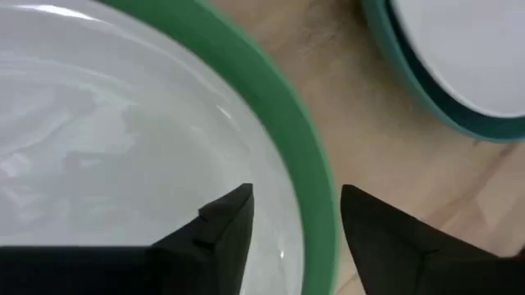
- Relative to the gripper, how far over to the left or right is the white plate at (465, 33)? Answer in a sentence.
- Lining my fingers up with the white plate at (465, 33) takes a sideways move of 0.126 meters right.
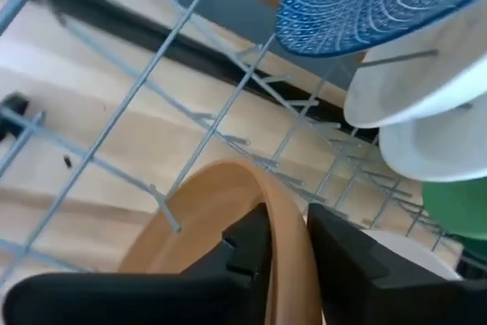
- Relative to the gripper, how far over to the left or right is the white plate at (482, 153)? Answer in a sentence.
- Lining my fingers up with the white plate at (482, 153) takes a sideways move of 0.130 meters right.
